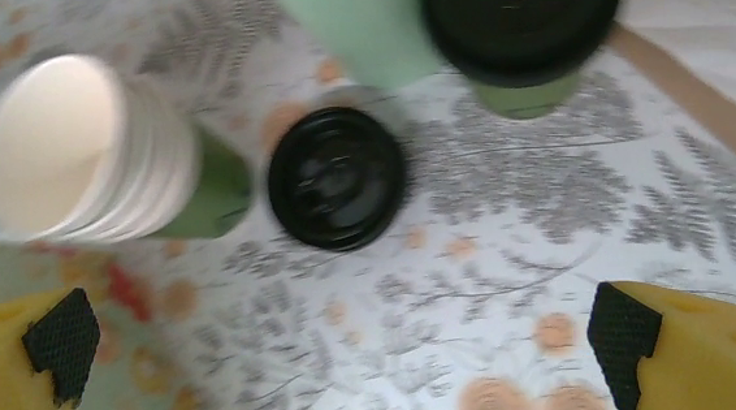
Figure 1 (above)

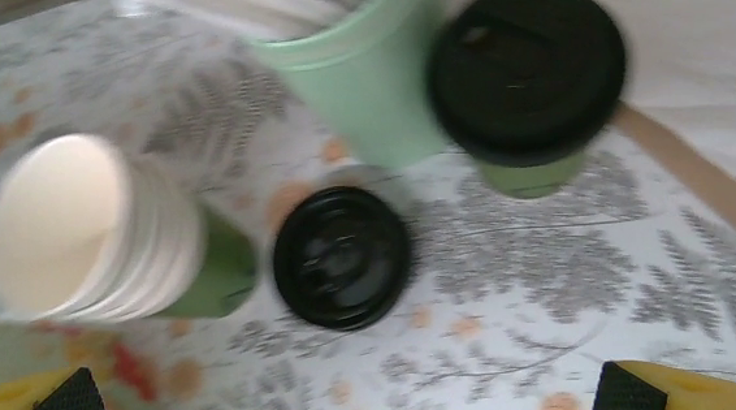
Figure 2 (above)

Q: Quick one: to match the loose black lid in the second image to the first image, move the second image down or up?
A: up
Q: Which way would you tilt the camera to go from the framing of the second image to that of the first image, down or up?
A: down
